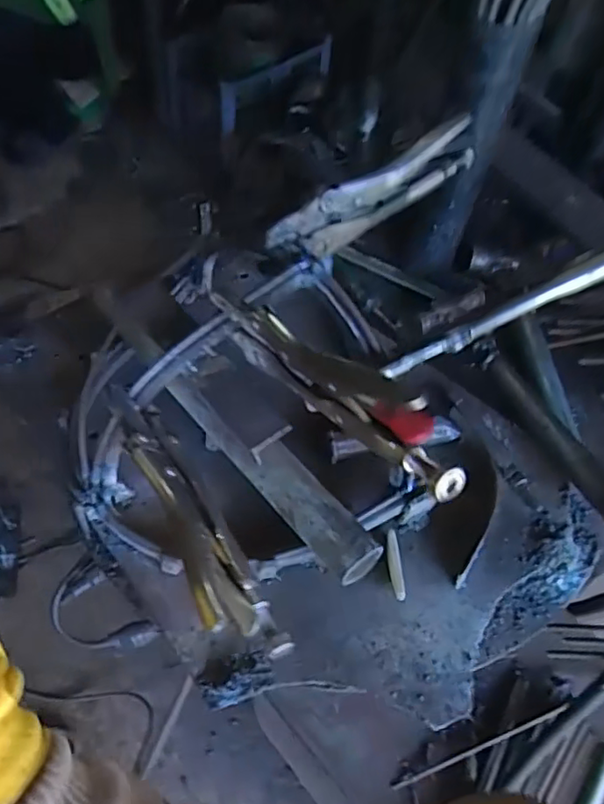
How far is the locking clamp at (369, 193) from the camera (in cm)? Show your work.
Opposite edges: (265, 248), (471, 119)
True span ≈ 16.0 cm
Apparent span = √((471 − 265)² + (248 − 119)²) = 243 px
Focal length ≈ 630 px
Depth = focal length × true span ÷ apparent span = 630 × 16.0 ÷ 243 = 41.5 cm
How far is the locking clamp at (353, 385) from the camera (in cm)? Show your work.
Opposite edges: (212, 292), (466, 478)
True span ≈ 15.6 cm
Apparent span = √((466 − 212)² + (478 − 292)²) = 315 px
Depth = focal length × true span ÷ apparent span = 630 × 15.6 ÷ 315 = 31.2 cm
